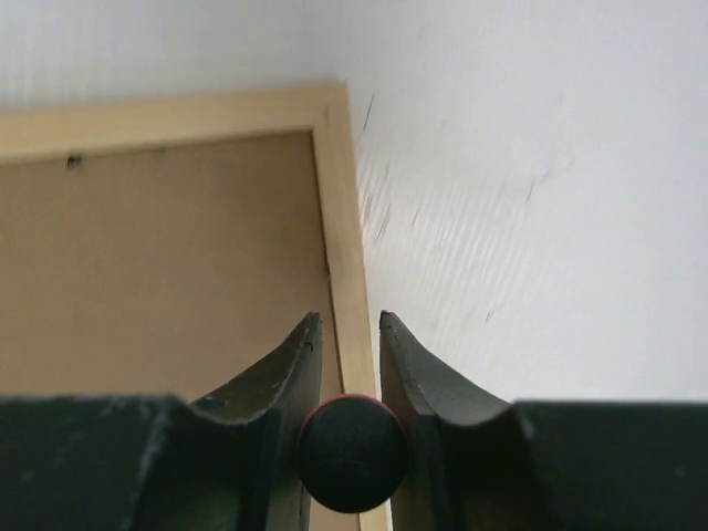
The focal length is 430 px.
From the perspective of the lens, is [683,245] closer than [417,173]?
No

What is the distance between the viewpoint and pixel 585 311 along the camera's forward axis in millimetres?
248

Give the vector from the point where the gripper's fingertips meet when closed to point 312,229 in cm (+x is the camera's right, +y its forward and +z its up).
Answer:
(-1.9, 5.0, 3.6)

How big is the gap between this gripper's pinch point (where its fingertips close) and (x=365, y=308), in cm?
6.3

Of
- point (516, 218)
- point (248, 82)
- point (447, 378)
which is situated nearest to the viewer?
point (447, 378)

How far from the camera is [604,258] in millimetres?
238

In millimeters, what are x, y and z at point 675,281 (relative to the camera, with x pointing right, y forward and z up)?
(187, 253, -7)

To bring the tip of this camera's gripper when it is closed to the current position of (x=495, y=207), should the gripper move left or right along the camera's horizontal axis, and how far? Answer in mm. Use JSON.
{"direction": "right", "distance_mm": 70}

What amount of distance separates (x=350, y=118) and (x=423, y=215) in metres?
0.056

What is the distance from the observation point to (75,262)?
18.6cm

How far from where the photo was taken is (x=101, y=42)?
168 mm

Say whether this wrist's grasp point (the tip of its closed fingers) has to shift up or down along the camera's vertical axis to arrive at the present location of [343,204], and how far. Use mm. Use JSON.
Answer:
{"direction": "up", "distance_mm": 47}

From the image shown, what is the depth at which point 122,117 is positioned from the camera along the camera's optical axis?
6.89 inches

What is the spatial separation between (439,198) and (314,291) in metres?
0.074

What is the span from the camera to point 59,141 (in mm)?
172

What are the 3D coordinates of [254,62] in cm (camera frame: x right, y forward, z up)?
(-4.2, 17.8, 8.5)

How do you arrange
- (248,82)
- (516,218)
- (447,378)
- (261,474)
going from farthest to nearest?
(516,218) → (248,82) → (447,378) → (261,474)

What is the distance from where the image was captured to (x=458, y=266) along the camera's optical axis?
0.727ft

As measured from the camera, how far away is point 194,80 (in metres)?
0.177

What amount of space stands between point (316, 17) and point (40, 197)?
0.445 ft

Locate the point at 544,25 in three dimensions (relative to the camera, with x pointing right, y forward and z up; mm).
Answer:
(84, 194, 109)

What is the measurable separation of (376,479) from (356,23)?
0.565 feet

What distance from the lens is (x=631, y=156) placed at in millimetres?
224

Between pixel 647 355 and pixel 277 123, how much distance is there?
0.847 ft

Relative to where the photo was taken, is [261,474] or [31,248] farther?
[31,248]

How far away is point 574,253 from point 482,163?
7.6 cm

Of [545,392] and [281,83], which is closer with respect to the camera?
[281,83]
